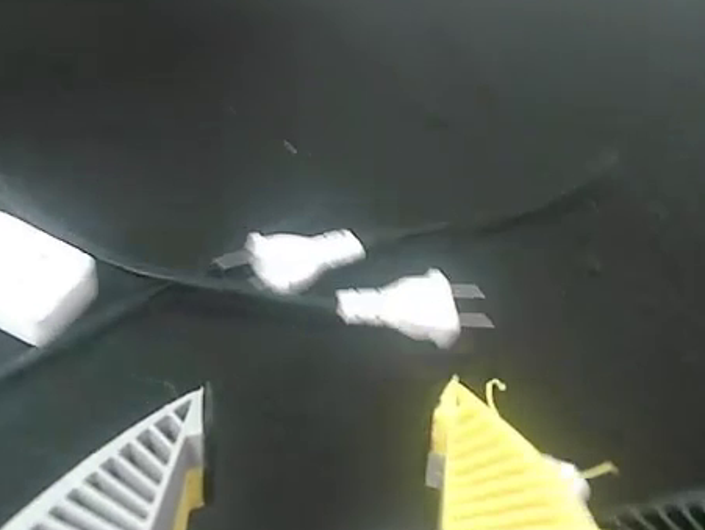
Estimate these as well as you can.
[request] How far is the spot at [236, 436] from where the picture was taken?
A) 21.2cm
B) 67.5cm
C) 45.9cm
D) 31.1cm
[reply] A
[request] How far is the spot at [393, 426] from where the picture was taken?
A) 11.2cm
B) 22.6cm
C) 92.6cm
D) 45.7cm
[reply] B
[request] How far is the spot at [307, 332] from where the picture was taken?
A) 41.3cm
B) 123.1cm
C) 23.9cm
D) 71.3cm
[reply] C
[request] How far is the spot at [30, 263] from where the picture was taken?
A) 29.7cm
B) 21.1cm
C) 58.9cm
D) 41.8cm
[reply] B
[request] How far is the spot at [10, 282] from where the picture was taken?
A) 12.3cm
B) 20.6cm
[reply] B
